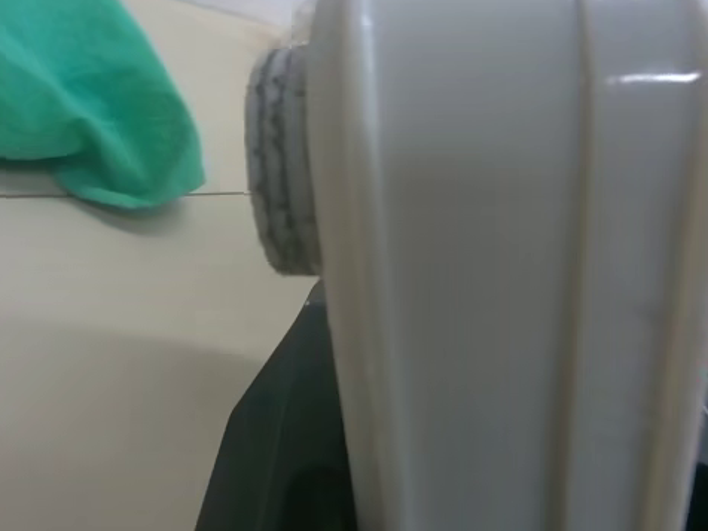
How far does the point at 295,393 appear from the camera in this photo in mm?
66

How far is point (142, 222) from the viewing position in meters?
0.276

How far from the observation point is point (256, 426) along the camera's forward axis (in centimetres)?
6.5

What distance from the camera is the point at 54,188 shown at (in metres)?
0.268

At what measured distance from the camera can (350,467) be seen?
0.203 ft
